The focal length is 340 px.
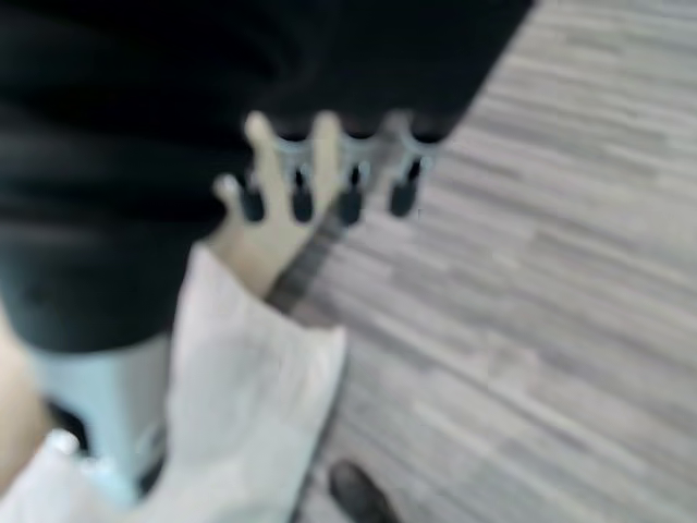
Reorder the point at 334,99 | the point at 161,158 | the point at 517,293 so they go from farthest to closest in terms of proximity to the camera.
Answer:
the point at 517,293 > the point at 334,99 > the point at 161,158

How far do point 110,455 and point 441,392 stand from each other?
0.626 meters

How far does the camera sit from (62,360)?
0.227 ft

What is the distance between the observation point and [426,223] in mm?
801

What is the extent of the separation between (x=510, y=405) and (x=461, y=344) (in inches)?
5.05

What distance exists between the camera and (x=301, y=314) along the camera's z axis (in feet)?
2.545

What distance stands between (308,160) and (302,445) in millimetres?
513

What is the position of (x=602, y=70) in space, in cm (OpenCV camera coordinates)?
(68.5, -52.6, 86.5)

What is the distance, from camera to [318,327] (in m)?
0.751

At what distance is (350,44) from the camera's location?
0.210 ft

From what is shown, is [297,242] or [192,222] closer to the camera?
[192,222]

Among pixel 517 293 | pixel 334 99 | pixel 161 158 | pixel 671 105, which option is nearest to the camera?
pixel 161 158

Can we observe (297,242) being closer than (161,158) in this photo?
No

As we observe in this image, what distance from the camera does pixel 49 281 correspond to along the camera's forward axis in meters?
0.059

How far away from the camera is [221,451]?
0.420 metres

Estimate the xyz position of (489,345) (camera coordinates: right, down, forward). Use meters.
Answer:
(0.297, 0.128, 0.650)

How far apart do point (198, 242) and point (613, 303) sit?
78.9cm

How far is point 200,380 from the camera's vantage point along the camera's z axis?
1.324 feet

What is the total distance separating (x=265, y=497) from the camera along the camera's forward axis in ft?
1.627

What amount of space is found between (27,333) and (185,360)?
36.0cm

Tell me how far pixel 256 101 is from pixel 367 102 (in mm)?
28

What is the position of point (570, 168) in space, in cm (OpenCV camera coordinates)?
(53.6, -24.7, 77.8)

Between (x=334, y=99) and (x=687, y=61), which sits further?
(x=687, y=61)
